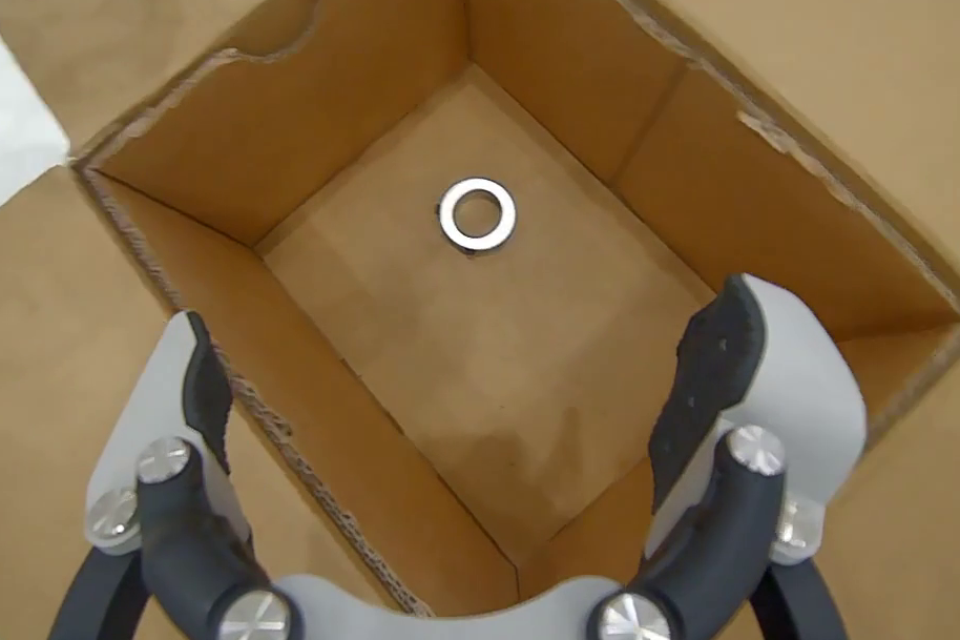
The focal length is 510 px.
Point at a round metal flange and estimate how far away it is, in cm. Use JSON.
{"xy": [488, 242], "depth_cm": 33.1}
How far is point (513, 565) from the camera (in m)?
0.31
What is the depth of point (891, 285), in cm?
19.3
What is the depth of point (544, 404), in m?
0.33
